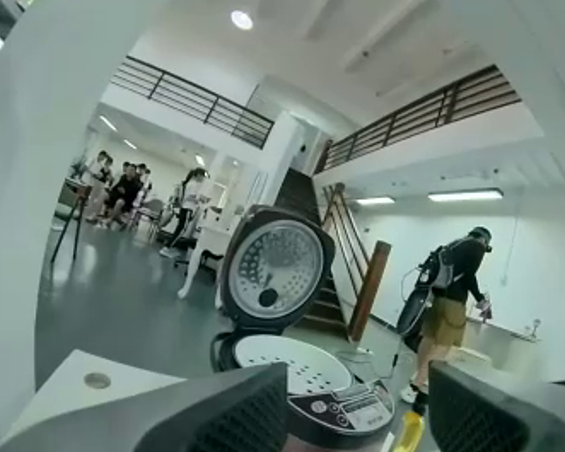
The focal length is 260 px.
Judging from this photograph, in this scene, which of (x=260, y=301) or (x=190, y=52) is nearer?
(x=260, y=301)

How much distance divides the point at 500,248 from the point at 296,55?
19.829 ft

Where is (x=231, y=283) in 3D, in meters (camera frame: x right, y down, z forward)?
(-0.105, 0.115, 0.524)

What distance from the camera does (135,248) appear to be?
3833 millimetres

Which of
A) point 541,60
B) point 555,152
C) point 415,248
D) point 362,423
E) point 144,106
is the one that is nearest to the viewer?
point 362,423

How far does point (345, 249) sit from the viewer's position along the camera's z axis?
3.886m

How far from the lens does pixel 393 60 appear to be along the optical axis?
4886mm

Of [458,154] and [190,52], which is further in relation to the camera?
[190,52]

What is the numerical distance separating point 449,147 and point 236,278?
2839 mm

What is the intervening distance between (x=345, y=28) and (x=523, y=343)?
6.408 m

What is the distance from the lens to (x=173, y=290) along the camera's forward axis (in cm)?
278.4

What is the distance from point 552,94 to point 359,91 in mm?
5843

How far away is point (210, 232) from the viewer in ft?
8.797

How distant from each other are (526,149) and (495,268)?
160.0 centimetres

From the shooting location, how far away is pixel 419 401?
0.399m

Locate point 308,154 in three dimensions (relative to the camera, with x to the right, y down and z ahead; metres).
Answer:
(0.619, -1.881, 6.660)

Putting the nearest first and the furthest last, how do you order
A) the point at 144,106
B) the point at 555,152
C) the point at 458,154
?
the point at 555,152 → the point at 458,154 → the point at 144,106

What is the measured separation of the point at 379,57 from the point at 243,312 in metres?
6.373

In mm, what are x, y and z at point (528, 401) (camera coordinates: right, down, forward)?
(55, 43, 34)

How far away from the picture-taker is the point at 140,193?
5.013 meters

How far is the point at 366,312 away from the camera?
2.826 m

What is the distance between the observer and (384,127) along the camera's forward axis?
13.958 feet

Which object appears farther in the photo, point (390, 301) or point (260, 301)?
point (390, 301)
